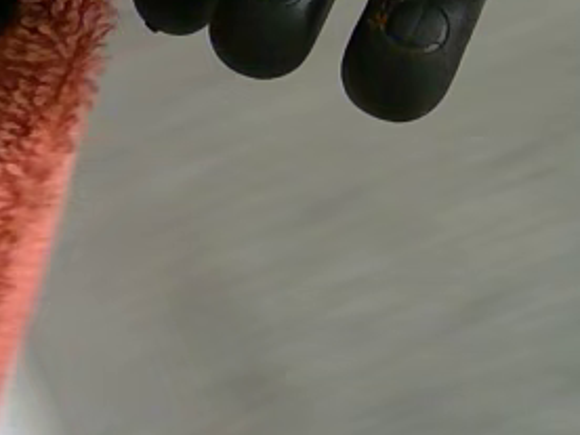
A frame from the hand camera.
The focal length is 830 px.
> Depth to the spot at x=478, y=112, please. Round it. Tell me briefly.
The camera is 53 centimetres from the spot at x=478, y=112.
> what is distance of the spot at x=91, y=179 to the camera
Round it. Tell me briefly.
Roughly 57 centimetres from the viewpoint.
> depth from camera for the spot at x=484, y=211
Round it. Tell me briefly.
It's roughly 54 centimetres from the lens.
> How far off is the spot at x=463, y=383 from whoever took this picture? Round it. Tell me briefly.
It's roughly 55 centimetres from the lens.
